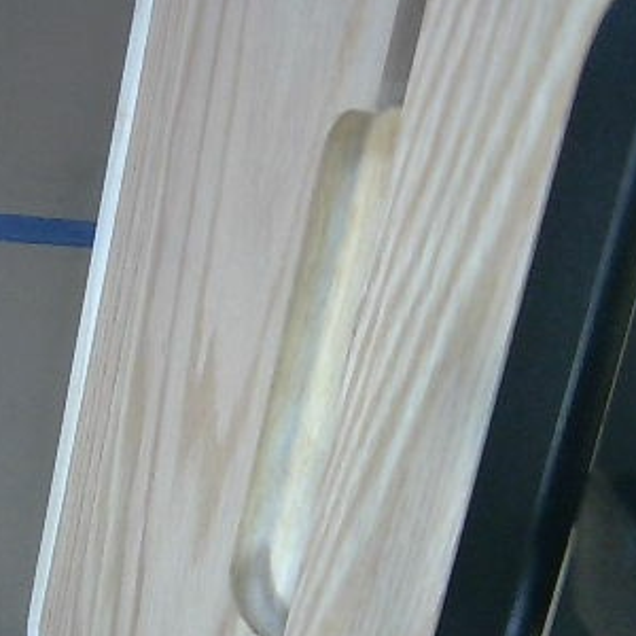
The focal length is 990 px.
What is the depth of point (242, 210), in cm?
26.3
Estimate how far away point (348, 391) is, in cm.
21.2
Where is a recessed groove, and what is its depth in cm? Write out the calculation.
Pixel: (327, 357)
Endpoints: (248, 623), (372, 110)
Size in the image = √((372 − 248)² + (623 − 110)²) = 528 px
Physical size ≈ 12.3 cm
Depth = focal length × physical size / size in the image = 990 × 12.3 / 528 = 23.1 cm
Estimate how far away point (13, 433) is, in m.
0.372
